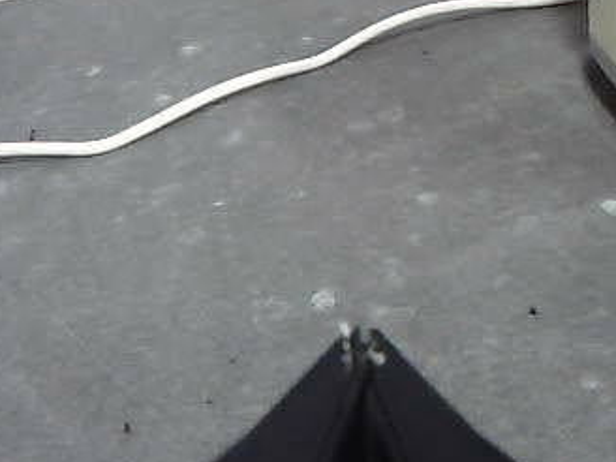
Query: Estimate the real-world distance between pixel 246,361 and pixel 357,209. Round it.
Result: About 10 cm
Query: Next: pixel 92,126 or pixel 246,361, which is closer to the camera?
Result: Pixel 246,361
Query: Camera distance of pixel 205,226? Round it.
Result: About 39 cm
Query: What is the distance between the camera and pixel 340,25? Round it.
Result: About 56 cm
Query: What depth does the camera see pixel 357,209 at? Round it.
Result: About 38 cm
